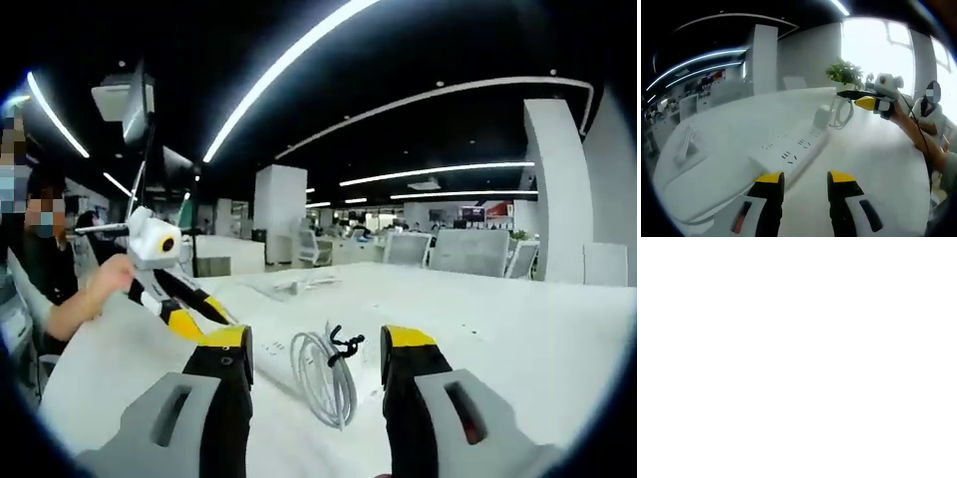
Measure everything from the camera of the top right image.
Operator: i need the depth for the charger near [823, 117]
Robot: Estimated at 24 cm.
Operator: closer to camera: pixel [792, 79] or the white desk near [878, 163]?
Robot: It looks like the white desk near [878, 163] is nearer.
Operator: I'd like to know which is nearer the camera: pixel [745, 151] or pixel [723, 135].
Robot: Pixel [745, 151] is closer.
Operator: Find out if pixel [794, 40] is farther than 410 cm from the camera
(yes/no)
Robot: no
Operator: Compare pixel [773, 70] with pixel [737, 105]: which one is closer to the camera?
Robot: Pixel [737, 105] is closest.
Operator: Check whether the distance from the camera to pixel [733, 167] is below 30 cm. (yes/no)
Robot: yes
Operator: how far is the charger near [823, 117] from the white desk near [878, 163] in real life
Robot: Looks like 17 cm.
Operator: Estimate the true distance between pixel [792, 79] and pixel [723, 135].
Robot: I'd say 132 cm.
